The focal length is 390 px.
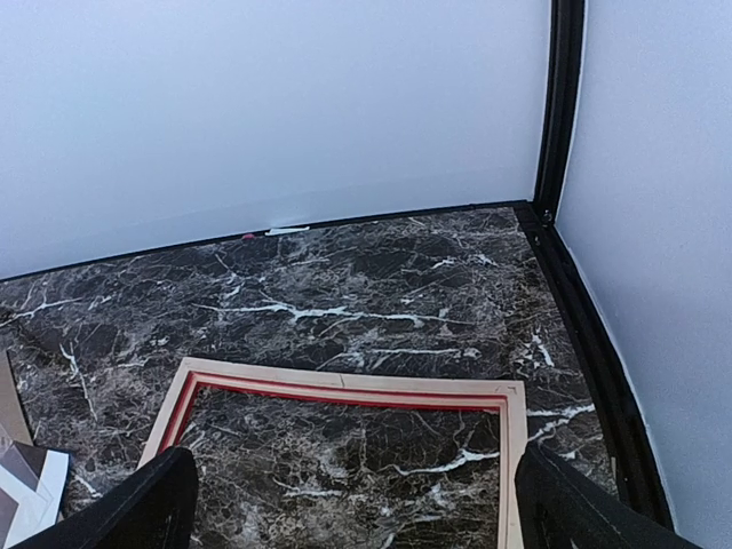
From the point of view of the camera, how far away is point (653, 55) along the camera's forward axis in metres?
0.233

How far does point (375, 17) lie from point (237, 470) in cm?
47.1

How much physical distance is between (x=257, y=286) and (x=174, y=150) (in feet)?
0.710

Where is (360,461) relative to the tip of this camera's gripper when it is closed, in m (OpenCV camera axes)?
(0.004, 0.104, 0.210)

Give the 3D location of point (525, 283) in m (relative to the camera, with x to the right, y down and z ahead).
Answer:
(0.188, 0.009, 0.408)

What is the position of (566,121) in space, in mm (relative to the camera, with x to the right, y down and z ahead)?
(265, -193, 418)

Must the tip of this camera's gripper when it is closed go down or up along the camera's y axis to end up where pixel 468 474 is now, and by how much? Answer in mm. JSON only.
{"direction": "down", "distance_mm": 109}

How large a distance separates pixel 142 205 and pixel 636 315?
0.652m

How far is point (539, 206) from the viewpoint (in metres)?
0.514

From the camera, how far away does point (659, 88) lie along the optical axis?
240mm

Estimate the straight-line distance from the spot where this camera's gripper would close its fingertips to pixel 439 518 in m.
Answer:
0.224

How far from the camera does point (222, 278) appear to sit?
487mm

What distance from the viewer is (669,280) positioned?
10.69 inches

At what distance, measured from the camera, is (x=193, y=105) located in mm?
423

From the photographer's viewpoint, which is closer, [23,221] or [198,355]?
[198,355]

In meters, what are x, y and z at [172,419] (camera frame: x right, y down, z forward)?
(-0.179, 0.141, 0.338)

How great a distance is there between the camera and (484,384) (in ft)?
1.035

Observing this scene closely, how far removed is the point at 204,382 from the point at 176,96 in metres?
0.337

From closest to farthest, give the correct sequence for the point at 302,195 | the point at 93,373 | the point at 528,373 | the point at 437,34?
the point at 528,373 < the point at 437,34 < the point at 93,373 < the point at 302,195

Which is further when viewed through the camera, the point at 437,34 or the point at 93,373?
the point at 93,373

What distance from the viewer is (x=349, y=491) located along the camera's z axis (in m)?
0.287

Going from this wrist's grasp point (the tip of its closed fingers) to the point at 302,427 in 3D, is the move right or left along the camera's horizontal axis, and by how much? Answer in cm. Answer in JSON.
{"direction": "left", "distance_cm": 4.8}

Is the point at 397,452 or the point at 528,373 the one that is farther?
the point at 528,373

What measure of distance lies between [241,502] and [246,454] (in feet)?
0.150

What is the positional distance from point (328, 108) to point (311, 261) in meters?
0.188

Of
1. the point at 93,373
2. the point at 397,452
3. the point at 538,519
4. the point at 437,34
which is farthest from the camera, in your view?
the point at 93,373

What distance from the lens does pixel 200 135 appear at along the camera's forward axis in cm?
45.2
